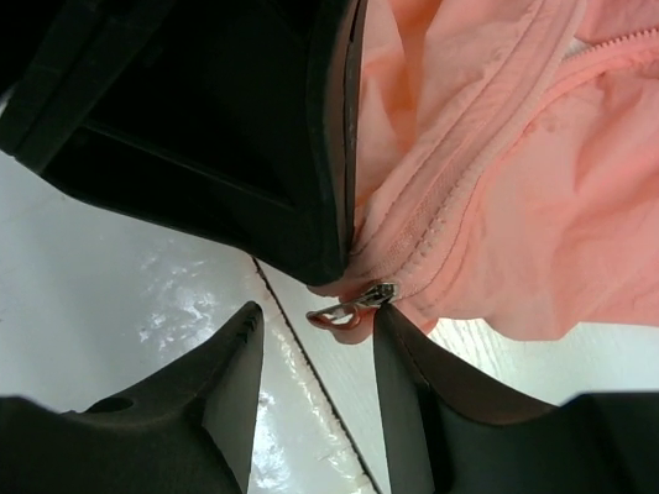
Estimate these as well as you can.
Measured from the camera, the closer of the spot at (610, 68) and the spot at (252, 121) is the spot at (252, 121).
Of the two, the spot at (545, 337) and the spot at (375, 48), the farther is the spot at (545, 337).
Between the spot at (231, 363) and the spot at (46, 272), the one more in the foreground is the spot at (231, 363).
The estimated distance from the spot at (375, 48) to the spot at (231, 363) is 15.1 cm.
Relative to the camera, the spot at (284, 15) sits at a depth of 7.3 cm.
